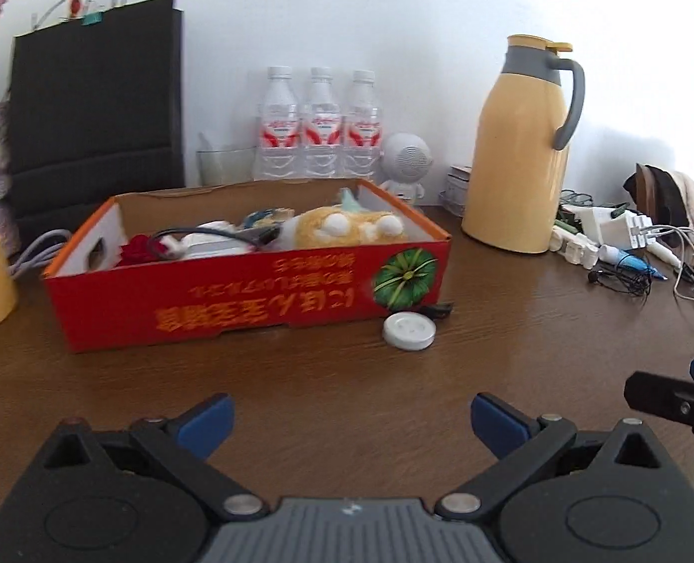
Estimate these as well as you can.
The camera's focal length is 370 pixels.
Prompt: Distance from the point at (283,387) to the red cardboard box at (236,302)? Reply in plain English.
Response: Going straight from the red cardboard box at (236,302) to the point at (283,387) covers 7.3 cm.

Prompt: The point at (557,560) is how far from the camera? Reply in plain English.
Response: The distance between the lens and the point at (557,560) is 3.7 cm.

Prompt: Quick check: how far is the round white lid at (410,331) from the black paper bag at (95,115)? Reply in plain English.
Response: The segment joining the round white lid at (410,331) and the black paper bag at (95,115) has a length of 44.0 cm.

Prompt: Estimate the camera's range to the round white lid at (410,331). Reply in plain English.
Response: The camera's distance to the round white lid at (410,331) comes out to 28.5 cm.

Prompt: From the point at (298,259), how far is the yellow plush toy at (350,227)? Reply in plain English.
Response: The point at (298,259) and the yellow plush toy at (350,227) sit about 6.7 cm from each other.

